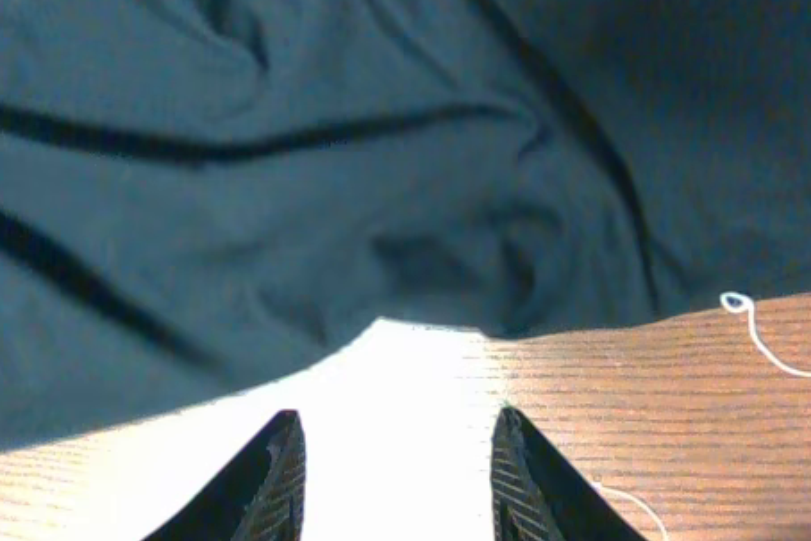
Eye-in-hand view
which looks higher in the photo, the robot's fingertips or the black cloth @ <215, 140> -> the black cloth @ <215, 140>
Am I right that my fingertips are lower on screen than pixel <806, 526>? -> no
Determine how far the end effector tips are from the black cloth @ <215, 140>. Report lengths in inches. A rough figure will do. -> around 7 in
